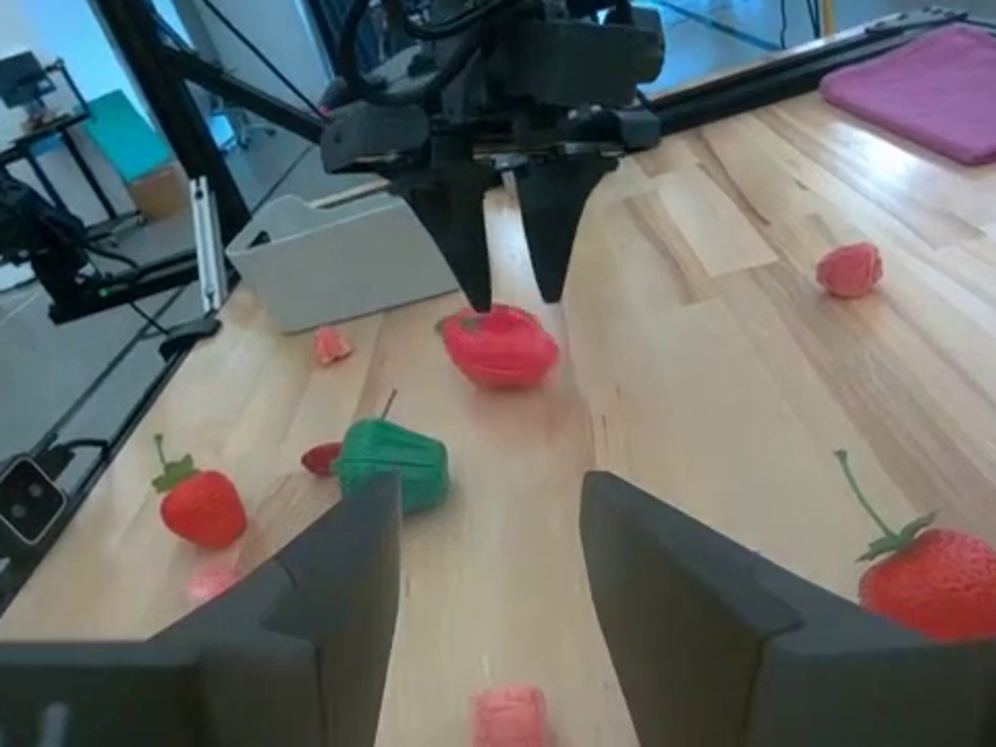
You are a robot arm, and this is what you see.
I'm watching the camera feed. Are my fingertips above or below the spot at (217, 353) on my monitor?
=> In the camera image, the fingertips are below the spot at (217, 353).
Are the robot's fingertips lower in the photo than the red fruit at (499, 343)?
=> Yes.
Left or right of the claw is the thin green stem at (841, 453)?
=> Looks like right.
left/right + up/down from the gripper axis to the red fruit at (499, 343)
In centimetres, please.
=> In the gripper frame, pointing the fingers straight at the red fruit at (499, 343) calls for a shift of 2.3 centimetres right and 5.7 centimetres down.
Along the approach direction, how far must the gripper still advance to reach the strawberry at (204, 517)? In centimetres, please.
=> Around 20.6 centimetres to go.
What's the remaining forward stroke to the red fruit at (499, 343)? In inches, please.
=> 10.2 inches from the fingertips.
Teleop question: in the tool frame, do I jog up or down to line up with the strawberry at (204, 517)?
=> In the gripper's frame, the vertical direction toward the strawberry at (204, 517) is down.
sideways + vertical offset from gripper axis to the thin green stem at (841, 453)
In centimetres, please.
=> The gripper should go 15.3 centimetres right and 6.8 centimetres down.
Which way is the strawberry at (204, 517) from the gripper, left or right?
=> From what I can see, left.
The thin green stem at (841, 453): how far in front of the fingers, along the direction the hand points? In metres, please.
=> About 0.147 metres, forward only.
